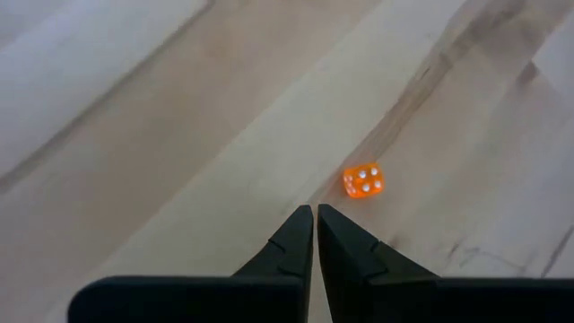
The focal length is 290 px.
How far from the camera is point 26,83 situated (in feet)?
0.38

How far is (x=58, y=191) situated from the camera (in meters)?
0.12

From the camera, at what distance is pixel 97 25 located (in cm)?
12.4

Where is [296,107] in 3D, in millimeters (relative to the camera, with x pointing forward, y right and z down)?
(141, 3, -28)

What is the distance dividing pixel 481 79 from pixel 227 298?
7.55 inches

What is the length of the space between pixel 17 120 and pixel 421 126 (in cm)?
18.5

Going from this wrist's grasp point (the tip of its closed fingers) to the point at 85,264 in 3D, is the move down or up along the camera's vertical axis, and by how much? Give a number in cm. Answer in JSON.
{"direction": "down", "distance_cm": 2.1}

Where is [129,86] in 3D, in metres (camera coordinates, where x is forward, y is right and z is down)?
(0.125, -0.069, -0.034)

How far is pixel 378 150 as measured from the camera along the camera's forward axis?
14.9 centimetres

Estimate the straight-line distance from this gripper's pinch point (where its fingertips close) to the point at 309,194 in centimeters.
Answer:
2.9

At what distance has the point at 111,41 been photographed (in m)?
0.12

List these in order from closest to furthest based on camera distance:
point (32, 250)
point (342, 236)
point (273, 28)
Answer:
point (342, 236)
point (32, 250)
point (273, 28)

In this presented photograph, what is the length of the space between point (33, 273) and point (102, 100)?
72 millimetres

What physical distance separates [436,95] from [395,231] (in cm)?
7.9

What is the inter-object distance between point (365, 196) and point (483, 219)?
75 mm

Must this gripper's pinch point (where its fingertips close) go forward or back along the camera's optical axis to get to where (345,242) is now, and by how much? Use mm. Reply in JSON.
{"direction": "back", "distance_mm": 36}

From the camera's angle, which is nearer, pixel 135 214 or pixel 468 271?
pixel 135 214

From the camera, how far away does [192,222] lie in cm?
12.5

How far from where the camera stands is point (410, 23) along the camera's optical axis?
16.2 centimetres

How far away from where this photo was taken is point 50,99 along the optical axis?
11.8 centimetres

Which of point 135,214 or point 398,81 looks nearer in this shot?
point 135,214

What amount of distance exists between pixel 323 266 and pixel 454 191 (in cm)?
10.2

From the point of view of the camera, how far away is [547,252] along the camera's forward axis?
16.7cm

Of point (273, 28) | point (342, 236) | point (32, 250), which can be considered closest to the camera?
point (342, 236)

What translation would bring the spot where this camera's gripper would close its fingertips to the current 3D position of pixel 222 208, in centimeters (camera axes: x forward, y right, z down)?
(1.9, -4.0, 0.0)

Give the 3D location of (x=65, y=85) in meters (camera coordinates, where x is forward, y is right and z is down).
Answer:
(0.119, -0.093, -0.033)

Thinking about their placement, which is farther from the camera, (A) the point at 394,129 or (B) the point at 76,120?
(A) the point at 394,129
